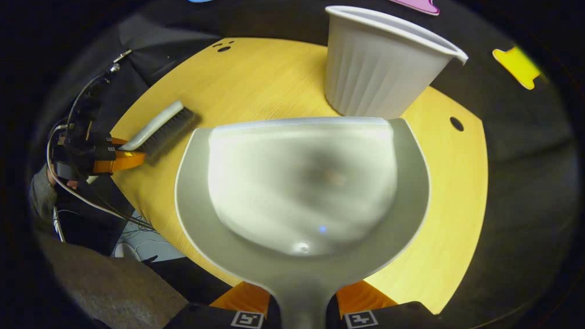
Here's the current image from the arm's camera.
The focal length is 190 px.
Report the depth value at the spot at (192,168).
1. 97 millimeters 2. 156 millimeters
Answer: 2
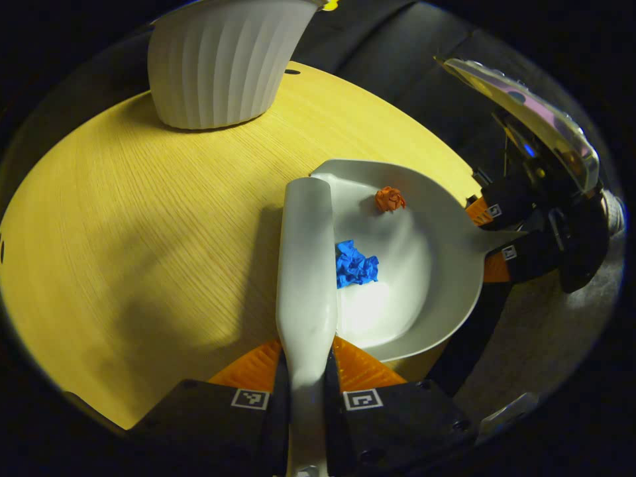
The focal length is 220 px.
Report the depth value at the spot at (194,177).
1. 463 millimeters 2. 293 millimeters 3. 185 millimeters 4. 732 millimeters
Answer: 3
